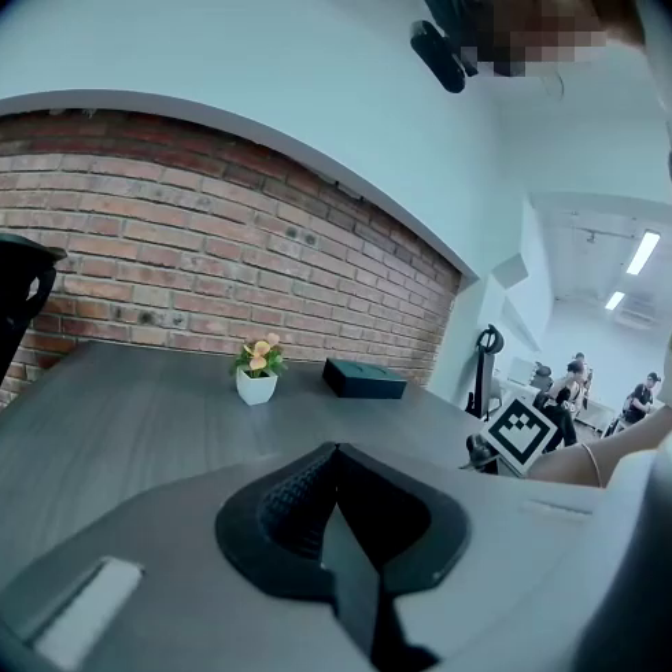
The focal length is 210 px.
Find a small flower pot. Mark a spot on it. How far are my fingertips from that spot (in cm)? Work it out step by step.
Where the fingertips would meet: pixel (352, 442), depth ≈ 11.0 cm
Small flower pot: pixel (257, 391), depth ≈ 41.0 cm
Forward = object depth - fingertip depth = 41.0 - 11.0 = 30.0 cm
Right of the fingertips ≈ -17.6 cm
Down from the fingertips ≈ 3.9 cm
Total distance = √(forward² + right² + down²) = √(30.0² + (-17.6)² + 3.9²) = 35.0 cm
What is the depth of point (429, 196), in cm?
71.3
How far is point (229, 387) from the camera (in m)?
0.454
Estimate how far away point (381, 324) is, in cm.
96.0
